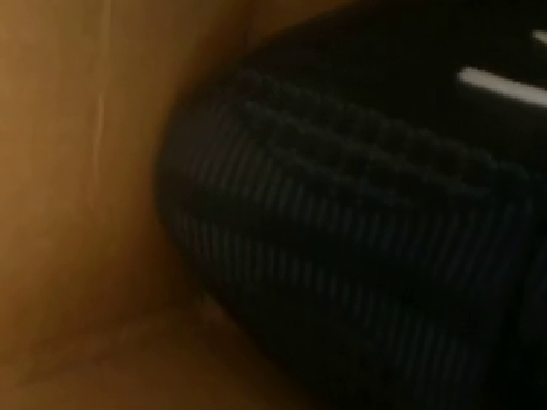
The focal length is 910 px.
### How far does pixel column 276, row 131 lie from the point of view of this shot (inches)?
7.4 inches

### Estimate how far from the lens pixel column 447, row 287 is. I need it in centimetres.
16.1 centimetres

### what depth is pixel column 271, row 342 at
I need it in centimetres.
19.4 centimetres

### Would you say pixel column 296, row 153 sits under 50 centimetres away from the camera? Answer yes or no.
yes

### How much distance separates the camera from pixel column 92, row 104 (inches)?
7.3 inches

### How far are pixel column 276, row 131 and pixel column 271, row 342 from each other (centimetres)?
4.5 centimetres

